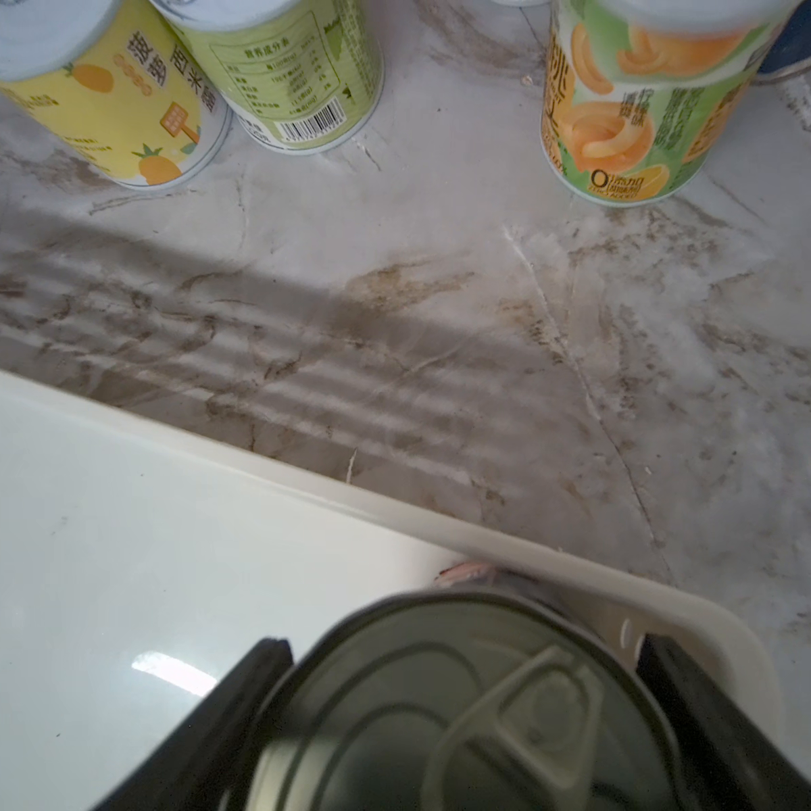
What advance is still needed to bring the fingertips level with the white-lidded can at (290, 57)?
around 14.0 cm
How big is the sideways gap from the hand to the white-lidded can at (290, 57), and which way?
6.7 cm left
Is it an upward or downward move in the gripper's image to point at the white-lidded can at (290, 57)?
up
